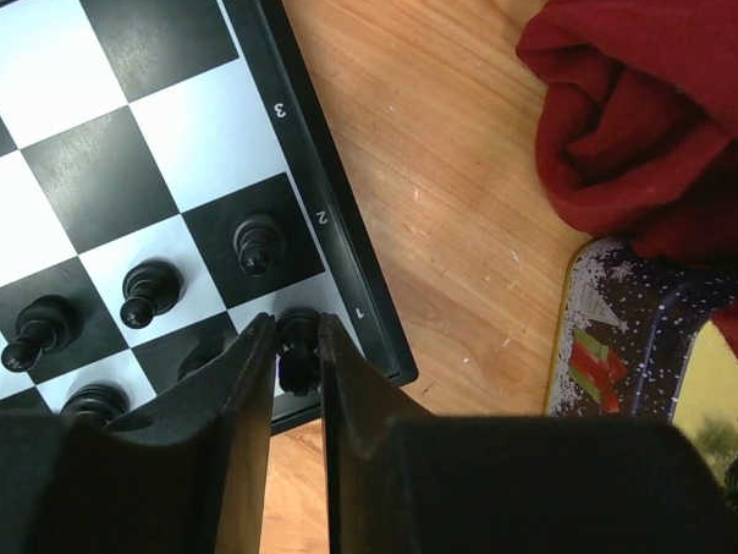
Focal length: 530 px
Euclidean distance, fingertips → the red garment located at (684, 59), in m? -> Approximately 0.110 meters.
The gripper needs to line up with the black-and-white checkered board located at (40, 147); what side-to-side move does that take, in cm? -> 6.7 centimeters left.
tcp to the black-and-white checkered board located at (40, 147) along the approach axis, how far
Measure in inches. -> Approximately 1.1 inches.
